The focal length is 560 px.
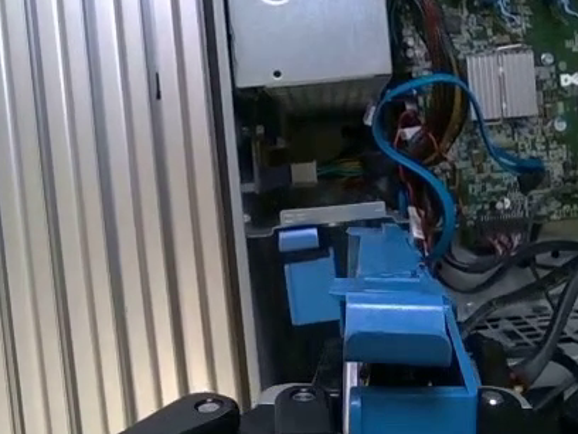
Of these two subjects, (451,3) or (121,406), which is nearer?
(451,3)

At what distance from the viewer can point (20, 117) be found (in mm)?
393

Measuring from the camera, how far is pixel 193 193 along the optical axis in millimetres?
394

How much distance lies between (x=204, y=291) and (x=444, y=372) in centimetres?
29.6

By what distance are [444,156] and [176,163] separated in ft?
0.608

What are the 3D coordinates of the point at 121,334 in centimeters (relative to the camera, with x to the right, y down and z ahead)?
(-11.5, 8.0, 40.1)

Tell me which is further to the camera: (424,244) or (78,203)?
(78,203)

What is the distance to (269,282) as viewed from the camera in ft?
0.790

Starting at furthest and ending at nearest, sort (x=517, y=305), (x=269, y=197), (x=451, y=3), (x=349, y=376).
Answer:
1. (x=517, y=305)
2. (x=451, y=3)
3. (x=269, y=197)
4. (x=349, y=376)

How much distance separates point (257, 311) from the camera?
0.775 feet

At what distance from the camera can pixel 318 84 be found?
22.4 centimetres

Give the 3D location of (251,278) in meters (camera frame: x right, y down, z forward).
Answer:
(-0.015, 0.025, 0.233)

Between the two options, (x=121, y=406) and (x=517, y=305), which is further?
(x=121, y=406)

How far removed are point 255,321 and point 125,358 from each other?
8.11 inches

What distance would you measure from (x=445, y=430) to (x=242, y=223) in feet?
0.430

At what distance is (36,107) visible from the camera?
15.45 inches

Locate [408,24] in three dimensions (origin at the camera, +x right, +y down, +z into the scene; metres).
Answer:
(0.070, -0.112, 0.317)

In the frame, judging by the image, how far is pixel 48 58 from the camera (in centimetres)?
39.0

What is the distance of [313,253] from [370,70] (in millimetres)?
78

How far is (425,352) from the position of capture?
113 millimetres

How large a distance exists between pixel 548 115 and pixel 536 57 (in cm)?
3.9

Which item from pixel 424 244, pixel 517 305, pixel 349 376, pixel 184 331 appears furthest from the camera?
pixel 184 331

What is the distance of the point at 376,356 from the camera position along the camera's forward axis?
0.111m
